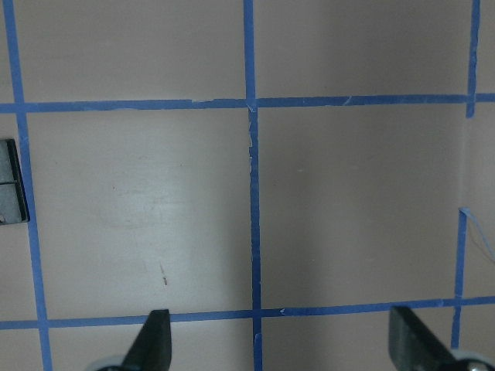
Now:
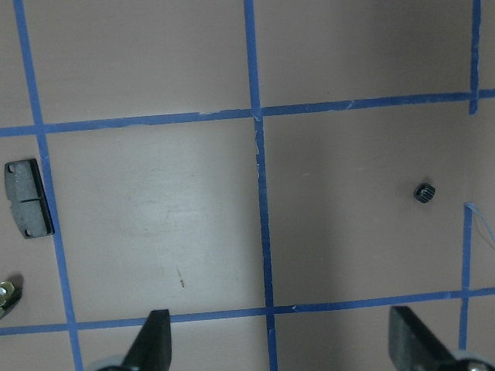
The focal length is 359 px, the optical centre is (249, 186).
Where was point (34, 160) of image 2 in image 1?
[12, 140]
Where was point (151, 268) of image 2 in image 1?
[132, 263]
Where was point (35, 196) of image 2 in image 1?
[11, 179]
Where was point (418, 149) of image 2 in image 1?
[415, 150]
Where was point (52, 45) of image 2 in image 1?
[40, 20]
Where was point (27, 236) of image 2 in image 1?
[0, 222]
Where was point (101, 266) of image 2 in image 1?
[78, 258]
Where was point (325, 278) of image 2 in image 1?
[315, 280]
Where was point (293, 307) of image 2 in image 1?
[281, 310]
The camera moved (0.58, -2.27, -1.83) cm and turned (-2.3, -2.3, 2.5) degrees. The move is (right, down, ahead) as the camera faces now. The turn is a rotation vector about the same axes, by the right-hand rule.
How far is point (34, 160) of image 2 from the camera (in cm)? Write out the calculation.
Match in image 1: (12, 140)
Lens distortion: small
Without the rotation = (12, 140) rotated by (2.3, 2.3, -2.5) degrees = (29, 137)
Disparity in y = 137 - 160 = -23 px
Pixels from centre = 137 - 186 = -49 px
Depth = (focal length · move down - pixels from centre · move ahead) / disparity = (359 · (-2.27) - (-49) · (-1.83)) / (-23) = (-814.93 - 89.67) / (-23) = -904.6 / (-23) = 39.3 cm
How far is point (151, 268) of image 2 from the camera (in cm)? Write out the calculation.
Match in image 1: (132, 263)
Lens distortion: small
Without the rotation = (132, 263) rotated by (2.3, 2.3, -2.5) degrees = (152, 252)
Disparity in y = 252 - 268 = -16 px
Pixels from centre = 252 - 186 = 66 px
Depth = (focal length · move down - pixels from centre · move ahead) / disparity = (359 · (-2.27) - 66 · (-1.83)) / (-16) = (-814.93 - (-120.78)) / (-16) = -694.15 / (-16) = 43.4 cm
